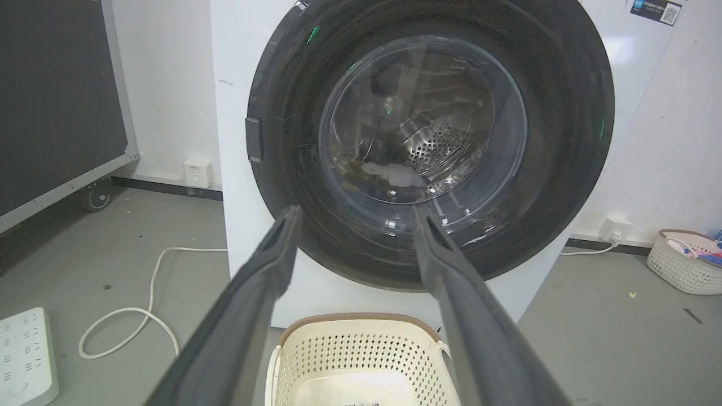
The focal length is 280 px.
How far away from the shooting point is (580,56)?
0.30m

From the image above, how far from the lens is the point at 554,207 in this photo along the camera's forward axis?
0.40m

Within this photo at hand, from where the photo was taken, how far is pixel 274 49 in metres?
0.34

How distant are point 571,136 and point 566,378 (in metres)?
0.60

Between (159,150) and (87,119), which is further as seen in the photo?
(159,150)

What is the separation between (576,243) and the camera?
43.85 inches

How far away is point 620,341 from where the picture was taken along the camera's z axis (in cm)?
73.0

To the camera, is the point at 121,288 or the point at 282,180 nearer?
the point at 282,180

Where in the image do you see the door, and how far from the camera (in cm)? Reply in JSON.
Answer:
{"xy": [563, 112], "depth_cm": 34.8}

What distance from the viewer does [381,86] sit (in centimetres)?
40.1

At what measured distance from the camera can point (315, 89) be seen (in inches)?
14.82

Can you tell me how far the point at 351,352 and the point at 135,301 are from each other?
0.55m

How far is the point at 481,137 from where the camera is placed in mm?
430

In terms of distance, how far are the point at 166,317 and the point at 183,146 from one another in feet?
2.12

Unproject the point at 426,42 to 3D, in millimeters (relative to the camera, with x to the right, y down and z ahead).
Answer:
(85, -197, 344)

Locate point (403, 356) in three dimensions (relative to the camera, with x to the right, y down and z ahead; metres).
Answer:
(0.091, 0.325, 0.562)

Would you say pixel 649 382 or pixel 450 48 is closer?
pixel 450 48

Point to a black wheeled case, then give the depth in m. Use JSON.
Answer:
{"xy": [57, 84], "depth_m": 0.691}

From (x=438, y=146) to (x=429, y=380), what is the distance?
0.43 meters
